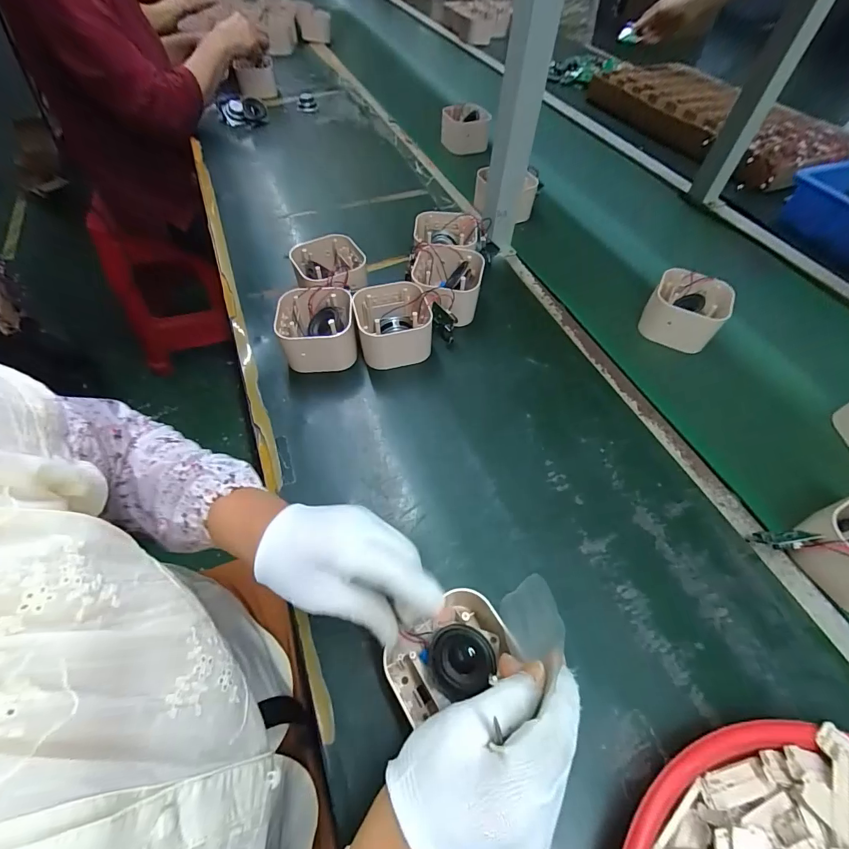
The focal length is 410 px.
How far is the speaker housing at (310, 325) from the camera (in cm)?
50.6
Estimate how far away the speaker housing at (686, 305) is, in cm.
54.0
